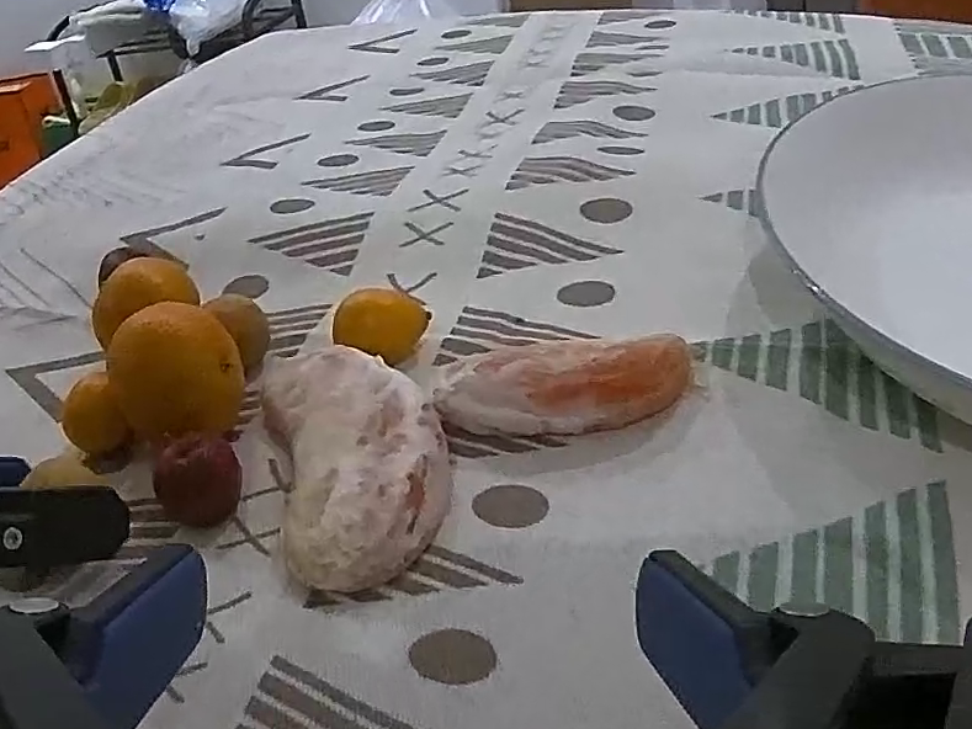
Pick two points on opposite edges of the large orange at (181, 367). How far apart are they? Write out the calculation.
Actual size: about 3.8 cm
Edges: (109, 374), (240, 363)
Size in pixels = sqrt((240 - 109)^2 + (374 - 363)^2) = 131 px
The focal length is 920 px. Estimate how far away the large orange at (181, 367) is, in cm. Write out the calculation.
Distance = focal length * actual size / size in pixels = 920 * 3.8 / 131 = 26.7 cm
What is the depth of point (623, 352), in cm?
23.2
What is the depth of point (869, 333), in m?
0.195
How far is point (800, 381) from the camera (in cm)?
23.5
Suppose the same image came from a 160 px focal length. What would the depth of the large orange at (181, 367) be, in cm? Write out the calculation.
Distance = focal length * actual size / size in pixels = 160 * 3.8 / 131 = 4.6 cm
